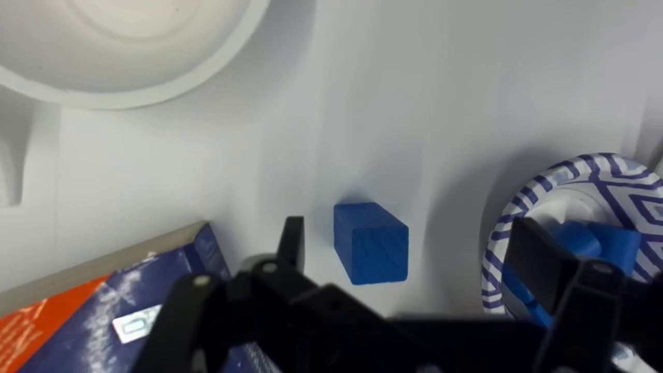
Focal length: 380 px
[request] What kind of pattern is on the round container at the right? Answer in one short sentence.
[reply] It has a blue and white geometric pattern of stripes and angular shapes.
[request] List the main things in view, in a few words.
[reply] white bowl, blue blocks, patterned round container, blue and orange box, black gripper
[request] Estimate how far from the lens the white table at (155, 156) is. Report lengths in centimetres. A rough figure will do. Leave out the unit.
[reply] 23
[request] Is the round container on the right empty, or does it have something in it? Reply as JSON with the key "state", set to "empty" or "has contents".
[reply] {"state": "has contents"}
